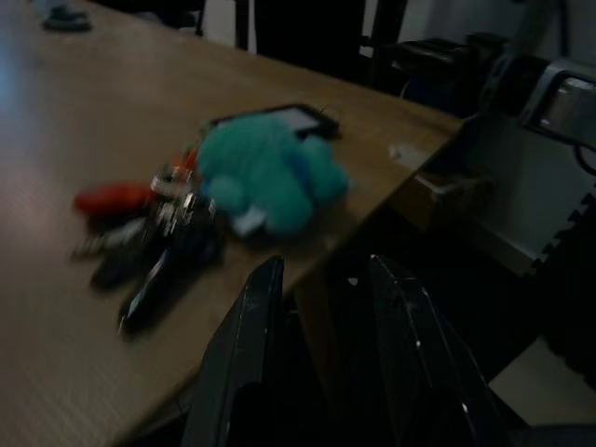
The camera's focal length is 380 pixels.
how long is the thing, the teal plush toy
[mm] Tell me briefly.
Measured along its longest side, the teal plush toy is about 91 millimeters.
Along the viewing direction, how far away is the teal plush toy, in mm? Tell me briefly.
Seen from the camera, the teal plush toy lies at a depth of 223 millimeters.
